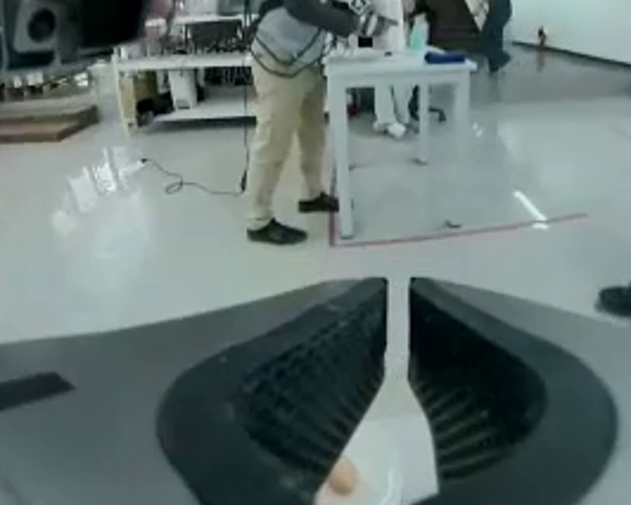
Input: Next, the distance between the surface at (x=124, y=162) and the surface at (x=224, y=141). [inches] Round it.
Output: Approximately 32 inches.
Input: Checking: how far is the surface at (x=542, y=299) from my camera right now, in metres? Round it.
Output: Approximately 1.19 metres.
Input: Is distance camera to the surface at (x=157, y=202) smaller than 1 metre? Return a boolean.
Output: False
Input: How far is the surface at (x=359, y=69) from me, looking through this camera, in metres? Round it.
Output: Approximately 1.24 metres.
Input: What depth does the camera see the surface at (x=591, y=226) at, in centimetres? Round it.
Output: Approximately 142 centimetres.
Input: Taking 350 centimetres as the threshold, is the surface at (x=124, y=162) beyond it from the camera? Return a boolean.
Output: False
